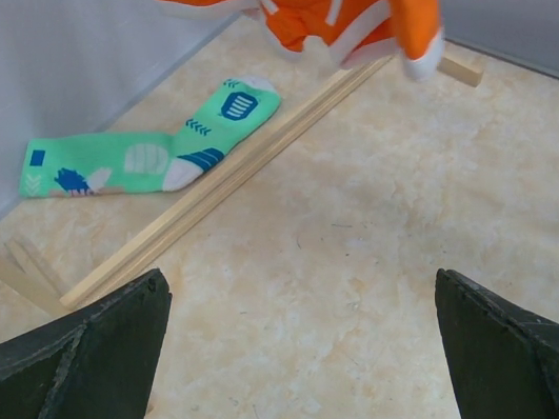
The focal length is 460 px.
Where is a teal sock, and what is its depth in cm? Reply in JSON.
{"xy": [99, 163], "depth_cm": 58.5}
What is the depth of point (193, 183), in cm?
58.9
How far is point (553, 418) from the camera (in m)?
0.079
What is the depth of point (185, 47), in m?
0.739
